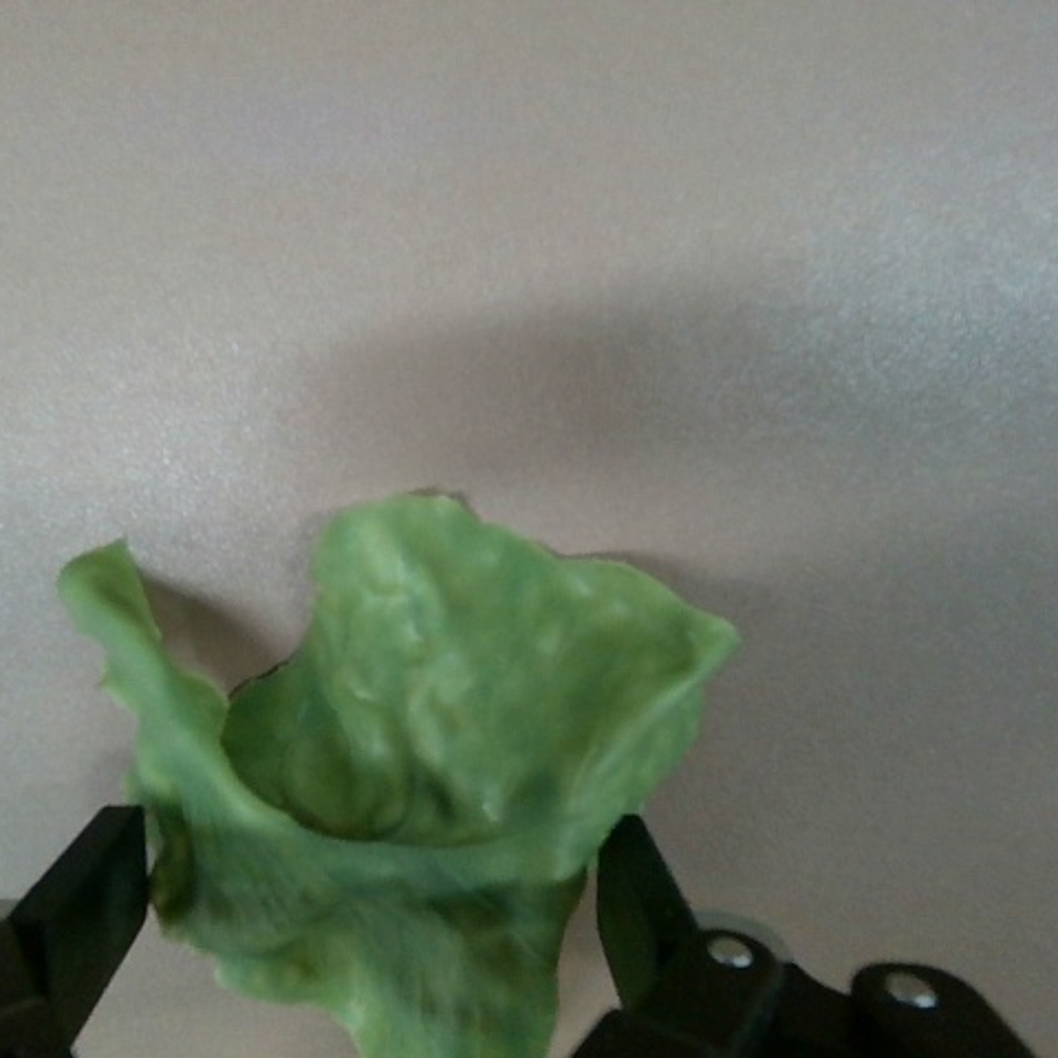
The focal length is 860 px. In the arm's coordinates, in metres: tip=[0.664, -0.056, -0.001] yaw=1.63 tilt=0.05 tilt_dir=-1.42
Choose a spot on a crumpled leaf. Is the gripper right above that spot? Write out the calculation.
Crumpled leaf: pixel (419, 761)
Where the gripper would land: (372, 861)
Gap right in the picture ≈ 0.011 m
Gap up in the picture ≈ 0.027 m
Picture right, in the arm's axes = (cos(yaw), sin(yaw)) = (cos(1.63), sin(1.63)) = (-0.059, 0.998)
Picture up, in the arm's axes = (-sin(yaw), cos(yaw)) = (-0.998, -0.059)
Move = gap right × picture right + gap up × picture up = 0.011 × (-0.059, 0.998) + 0.027 × (-0.998, -0.059) = (-0.028, 0.009) m
Target = tip + move = (0.664, -0.056) + (-0.028, 0.009) = (0.636, -0.047) m
Distance to move = √((-0.028)² + 0.009²) = 0.029 m
Lined up (within 0.02 m)? 0.029 ≥ 0.02, so no
